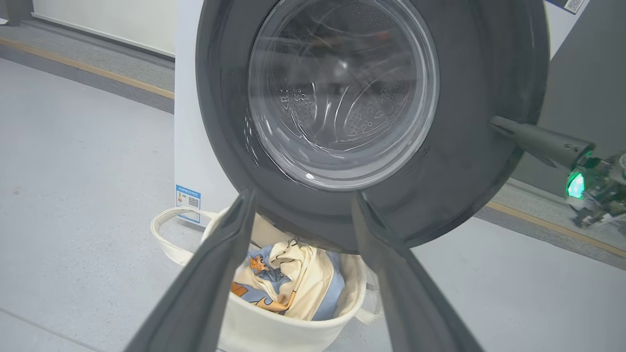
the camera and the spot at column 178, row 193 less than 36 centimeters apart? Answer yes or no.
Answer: no
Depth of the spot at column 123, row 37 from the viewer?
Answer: 128.2 centimeters.
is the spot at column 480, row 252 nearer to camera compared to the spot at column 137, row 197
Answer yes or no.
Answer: no
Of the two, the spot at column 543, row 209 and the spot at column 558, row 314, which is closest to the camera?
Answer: That would be the spot at column 558, row 314.
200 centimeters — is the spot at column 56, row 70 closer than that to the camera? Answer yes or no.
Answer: yes
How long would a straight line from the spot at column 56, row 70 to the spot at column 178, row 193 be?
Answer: About 131.6 centimeters.
